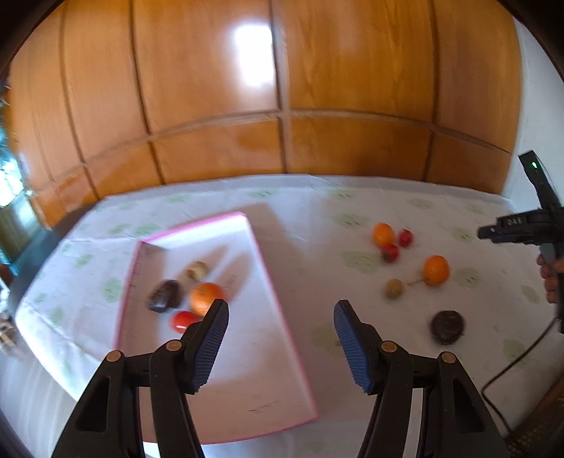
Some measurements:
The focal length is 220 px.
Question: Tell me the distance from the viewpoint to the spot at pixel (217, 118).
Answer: around 45.0 centimetres

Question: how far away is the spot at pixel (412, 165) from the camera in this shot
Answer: around 47.2 centimetres

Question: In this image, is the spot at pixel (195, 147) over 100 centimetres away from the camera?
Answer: no

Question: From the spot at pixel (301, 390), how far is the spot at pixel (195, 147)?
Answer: around 57.4 centimetres

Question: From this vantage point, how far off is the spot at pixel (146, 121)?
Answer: around 44.6 centimetres

